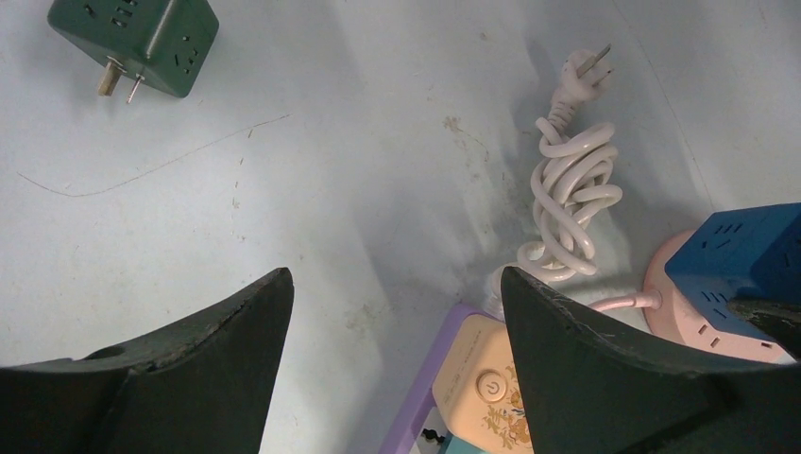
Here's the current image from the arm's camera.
The depth at the purple power strip at pixel (418, 404) is 26.8 cm.
Relative to my fingers, the purple power strip at pixel (418, 404) is on my right.
